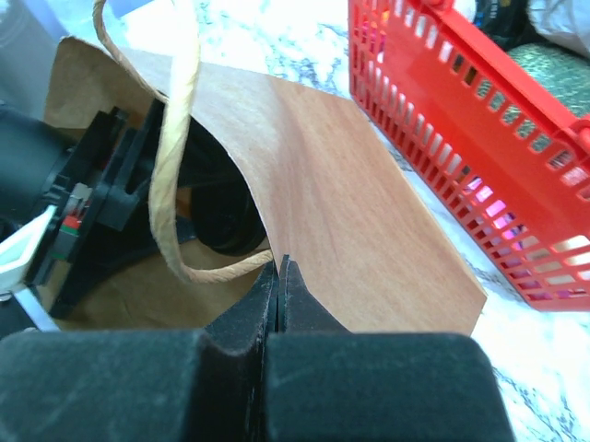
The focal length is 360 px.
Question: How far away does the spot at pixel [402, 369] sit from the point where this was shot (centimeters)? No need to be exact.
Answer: Estimated at 3 cm.

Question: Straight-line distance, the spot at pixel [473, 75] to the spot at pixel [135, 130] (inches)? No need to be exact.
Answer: Estimated: 11 in.

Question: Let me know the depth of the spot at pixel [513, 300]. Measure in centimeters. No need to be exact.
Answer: Around 42 cm.

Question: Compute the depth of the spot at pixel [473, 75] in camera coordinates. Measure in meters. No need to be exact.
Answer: 0.30 m or so.

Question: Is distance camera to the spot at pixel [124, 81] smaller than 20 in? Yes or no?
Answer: Yes

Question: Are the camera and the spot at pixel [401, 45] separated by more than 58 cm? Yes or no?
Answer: No

